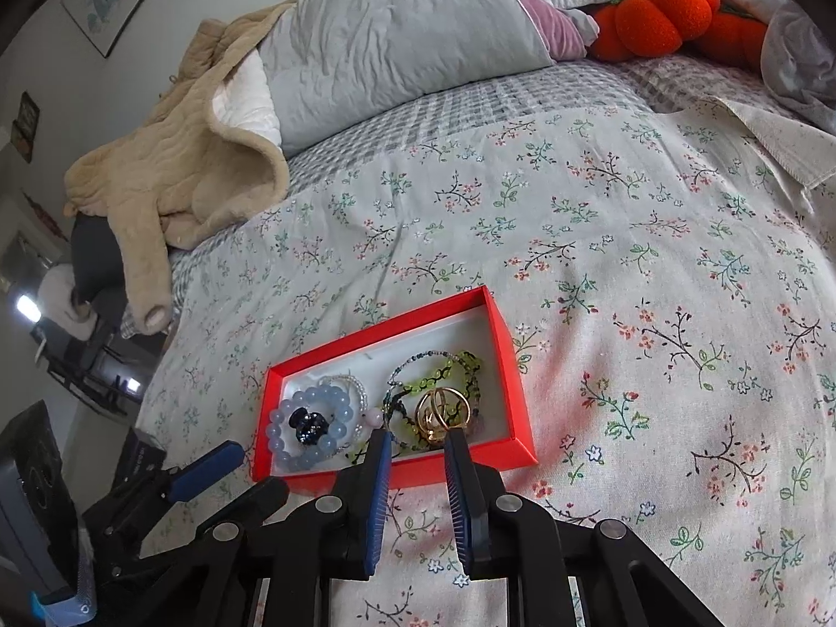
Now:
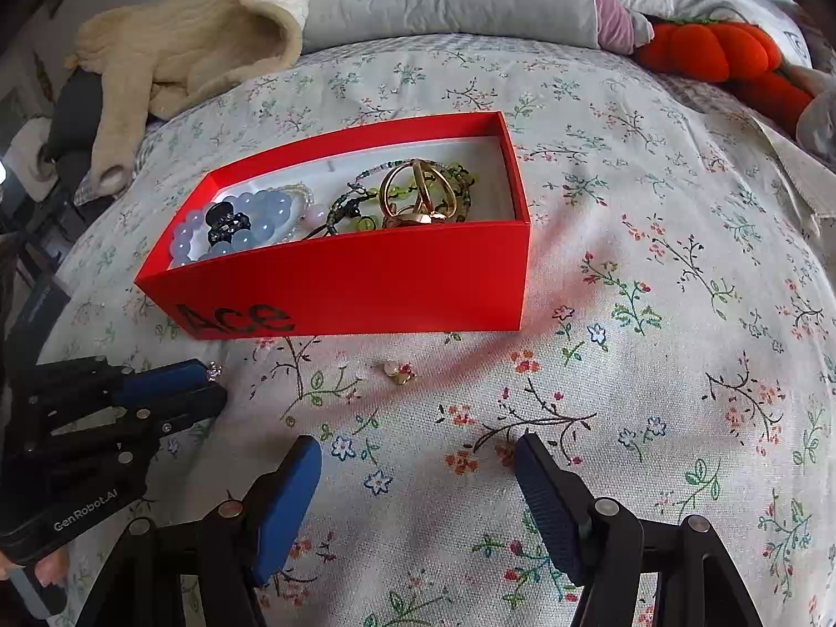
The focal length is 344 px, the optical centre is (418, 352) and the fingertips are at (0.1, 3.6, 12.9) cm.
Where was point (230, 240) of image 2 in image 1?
[317, 444]
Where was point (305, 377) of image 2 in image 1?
[400, 521]
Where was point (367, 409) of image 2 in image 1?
[446, 539]
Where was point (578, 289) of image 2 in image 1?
[578, 416]
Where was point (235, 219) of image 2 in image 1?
[313, 421]
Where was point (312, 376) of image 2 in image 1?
[404, 520]
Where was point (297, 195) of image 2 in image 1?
[350, 386]
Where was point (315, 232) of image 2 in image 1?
[376, 430]
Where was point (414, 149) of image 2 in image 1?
[426, 335]
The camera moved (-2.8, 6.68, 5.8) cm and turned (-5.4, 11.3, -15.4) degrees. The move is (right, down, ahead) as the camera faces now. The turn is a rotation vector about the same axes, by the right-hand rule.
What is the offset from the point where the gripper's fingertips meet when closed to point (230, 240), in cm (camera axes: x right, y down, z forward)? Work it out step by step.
In image 1: (317, 444)
Lens distortion: too large to triangulate
Depth: about 14.2 cm
Right of the camera: about -9.1 cm
Down from the camera: about -5.4 cm
Offset = (right, down, depth) - fingertips = (-9.1, -5.4, 14.2) - (0.1, 3.6, 12.9) = (-9.2, -9.0, 1.3) cm
Between the fingers? no
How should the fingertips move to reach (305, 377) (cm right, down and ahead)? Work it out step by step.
In image 1: (400, 521)
Lens distortion: too large to triangulate
Depth: about 14.3 cm
Right of the camera: about -4.9 cm
Down from the camera: about 1.1 cm
Offset = (right, down, depth) - fingertips = (-4.9, 1.1, 14.3) - (0.1, 3.6, 12.9) = (-5.0, -2.5, 1.4) cm
Between the fingers? no
